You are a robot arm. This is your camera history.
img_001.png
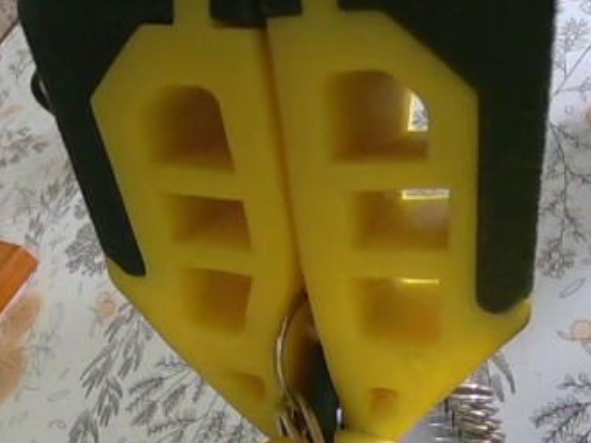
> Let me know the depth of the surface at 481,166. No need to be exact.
Approximately 7 centimeters
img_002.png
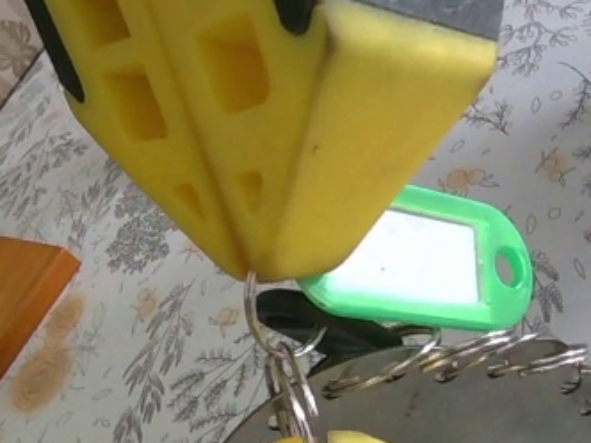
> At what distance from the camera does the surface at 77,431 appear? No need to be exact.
Approximately 37 centimeters
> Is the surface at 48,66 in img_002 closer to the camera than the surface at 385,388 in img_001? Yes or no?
No
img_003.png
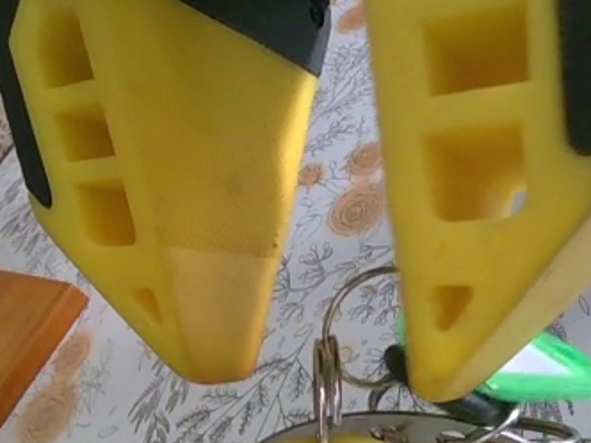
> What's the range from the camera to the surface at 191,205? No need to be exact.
Approximately 10 centimeters
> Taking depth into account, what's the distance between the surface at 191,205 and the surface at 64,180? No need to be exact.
Approximately 2 centimeters
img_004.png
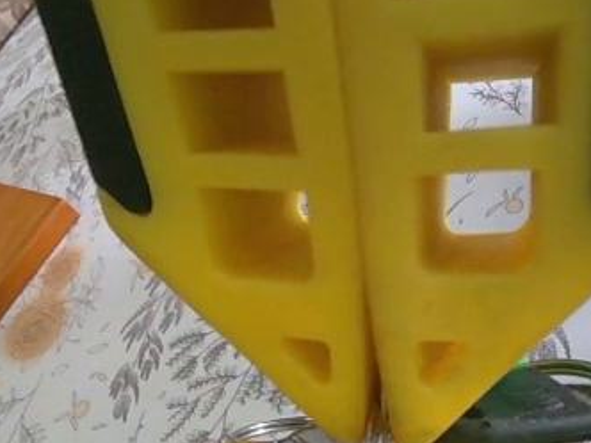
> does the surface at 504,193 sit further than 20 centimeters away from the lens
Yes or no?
Yes
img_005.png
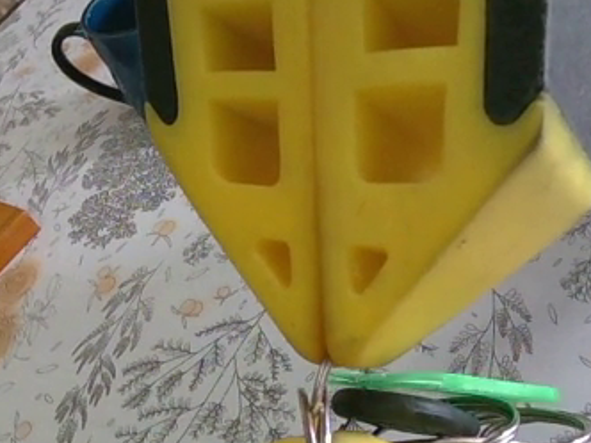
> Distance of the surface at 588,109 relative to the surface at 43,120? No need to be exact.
Approximately 53 centimeters
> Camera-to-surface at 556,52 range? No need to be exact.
Approximately 6 centimeters
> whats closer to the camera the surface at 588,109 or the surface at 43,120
The surface at 588,109
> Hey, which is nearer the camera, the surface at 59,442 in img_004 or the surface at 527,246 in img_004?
The surface at 527,246 in img_004
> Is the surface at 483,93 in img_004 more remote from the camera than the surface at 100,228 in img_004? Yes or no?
No
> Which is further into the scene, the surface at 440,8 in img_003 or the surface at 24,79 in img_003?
The surface at 24,79 in img_003
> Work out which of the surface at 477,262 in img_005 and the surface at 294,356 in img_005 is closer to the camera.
The surface at 477,262 in img_005
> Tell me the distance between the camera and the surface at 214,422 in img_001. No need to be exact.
Approximately 33 centimeters
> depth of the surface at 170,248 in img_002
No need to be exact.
Approximately 43 centimeters
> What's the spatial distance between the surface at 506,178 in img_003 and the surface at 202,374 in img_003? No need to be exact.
Approximately 5 centimeters
